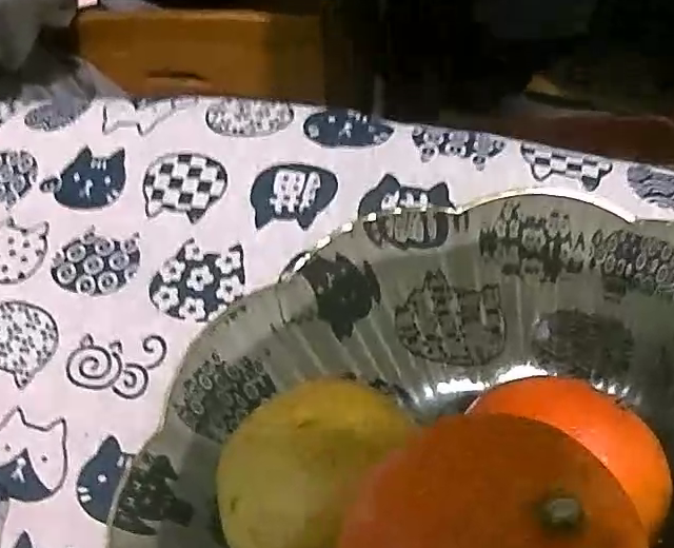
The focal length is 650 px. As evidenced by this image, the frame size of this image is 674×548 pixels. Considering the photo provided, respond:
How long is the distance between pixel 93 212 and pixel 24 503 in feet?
0.433

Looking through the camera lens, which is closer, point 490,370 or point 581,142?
point 490,370

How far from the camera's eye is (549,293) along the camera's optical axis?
24.0 centimetres

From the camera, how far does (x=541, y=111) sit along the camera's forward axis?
0.694m

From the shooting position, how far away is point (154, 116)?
307 millimetres

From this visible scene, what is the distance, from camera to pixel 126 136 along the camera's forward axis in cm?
30.3

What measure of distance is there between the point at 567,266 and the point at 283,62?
1.721 ft

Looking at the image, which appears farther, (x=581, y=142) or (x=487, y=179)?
(x=581, y=142)

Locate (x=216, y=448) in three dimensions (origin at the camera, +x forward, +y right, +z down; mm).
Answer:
(207, -41, 56)

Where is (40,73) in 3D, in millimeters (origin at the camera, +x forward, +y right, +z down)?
(679, -354, -243)

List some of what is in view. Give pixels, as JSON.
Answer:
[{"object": "scalloped cat-patterned glass bowl", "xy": [449, 276]}]

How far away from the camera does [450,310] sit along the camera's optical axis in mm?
243

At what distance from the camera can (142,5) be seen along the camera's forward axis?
0.732 meters

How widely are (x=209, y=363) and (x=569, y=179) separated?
0.166m

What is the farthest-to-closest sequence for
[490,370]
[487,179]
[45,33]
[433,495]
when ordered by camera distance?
[45,33] → [487,179] → [490,370] → [433,495]

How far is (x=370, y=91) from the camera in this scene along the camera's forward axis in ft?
2.604

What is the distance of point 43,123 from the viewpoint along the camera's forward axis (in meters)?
0.317

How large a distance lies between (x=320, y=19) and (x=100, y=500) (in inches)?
21.54
